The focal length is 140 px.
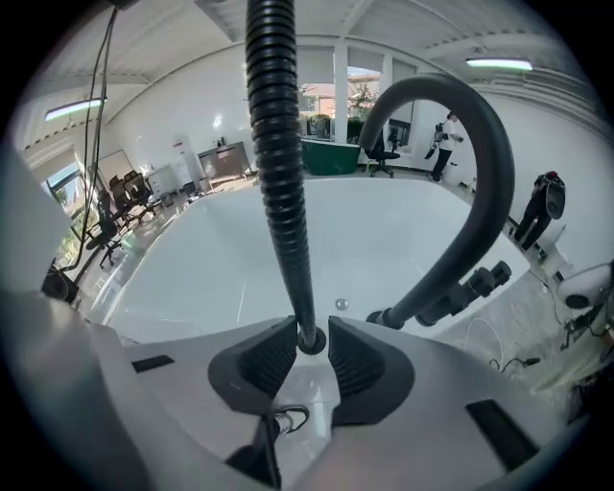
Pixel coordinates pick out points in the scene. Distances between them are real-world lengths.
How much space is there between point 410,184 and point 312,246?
0.691 m

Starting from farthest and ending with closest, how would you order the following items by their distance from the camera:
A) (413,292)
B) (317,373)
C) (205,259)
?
1. (205,259)
2. (317,373)
3. (413,292)

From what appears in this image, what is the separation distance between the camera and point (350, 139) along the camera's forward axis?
263.3 cm

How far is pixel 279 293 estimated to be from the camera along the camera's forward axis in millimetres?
740

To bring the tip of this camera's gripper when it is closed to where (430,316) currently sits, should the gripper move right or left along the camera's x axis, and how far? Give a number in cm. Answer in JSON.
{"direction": "right", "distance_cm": 19.2}

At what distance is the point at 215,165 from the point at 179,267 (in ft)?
8.821

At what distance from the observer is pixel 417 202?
750 mm

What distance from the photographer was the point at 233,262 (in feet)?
2.519

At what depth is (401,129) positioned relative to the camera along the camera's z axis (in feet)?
8.012

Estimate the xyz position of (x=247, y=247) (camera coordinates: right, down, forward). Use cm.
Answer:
(-36.5, 0.3, 80.2)

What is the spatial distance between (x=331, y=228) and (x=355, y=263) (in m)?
0.263

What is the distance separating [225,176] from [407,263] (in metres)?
3.113

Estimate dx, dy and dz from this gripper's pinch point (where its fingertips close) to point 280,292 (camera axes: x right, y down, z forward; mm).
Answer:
(-154, 186, 641)

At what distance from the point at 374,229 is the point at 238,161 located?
104.94 inches

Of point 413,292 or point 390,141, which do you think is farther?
point 390,141

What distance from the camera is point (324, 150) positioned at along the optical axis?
6.991ft

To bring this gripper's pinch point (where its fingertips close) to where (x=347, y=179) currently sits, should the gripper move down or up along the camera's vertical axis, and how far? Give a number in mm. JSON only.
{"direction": "up", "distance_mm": 402}

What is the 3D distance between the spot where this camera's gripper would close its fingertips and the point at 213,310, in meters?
0.646

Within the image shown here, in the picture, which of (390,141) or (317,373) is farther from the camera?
(390,141)

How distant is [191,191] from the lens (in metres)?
2.272

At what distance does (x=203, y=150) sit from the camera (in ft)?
7.300

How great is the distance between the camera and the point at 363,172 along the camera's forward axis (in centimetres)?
261.0

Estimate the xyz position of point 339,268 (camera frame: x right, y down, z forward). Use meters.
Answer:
(0.171, 0.124, 0.858)

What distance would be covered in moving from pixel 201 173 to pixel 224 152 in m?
0.910

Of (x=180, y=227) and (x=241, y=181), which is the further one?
(x=241, y=181)

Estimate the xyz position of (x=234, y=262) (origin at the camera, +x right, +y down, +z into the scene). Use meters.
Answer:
(-0.438, 0.085, 0.774)

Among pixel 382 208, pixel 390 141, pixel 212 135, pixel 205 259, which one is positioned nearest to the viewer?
pixel 205 259
